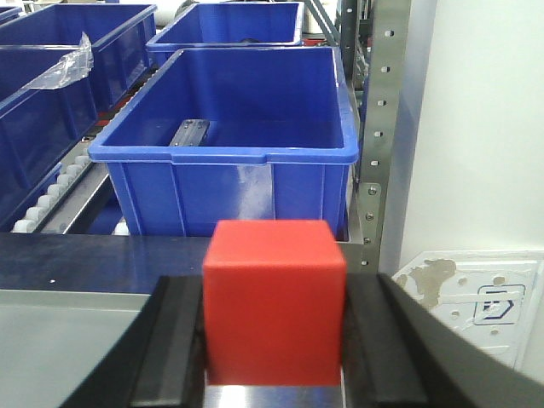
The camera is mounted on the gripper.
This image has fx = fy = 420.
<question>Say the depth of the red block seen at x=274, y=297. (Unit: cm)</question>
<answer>Somewhere near 9.6 centimetres.</answer>
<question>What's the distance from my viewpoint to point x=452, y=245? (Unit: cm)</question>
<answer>Its depth is about 80.6 centimetres.</answer>
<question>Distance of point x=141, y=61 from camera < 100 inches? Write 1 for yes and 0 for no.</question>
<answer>1</answer>
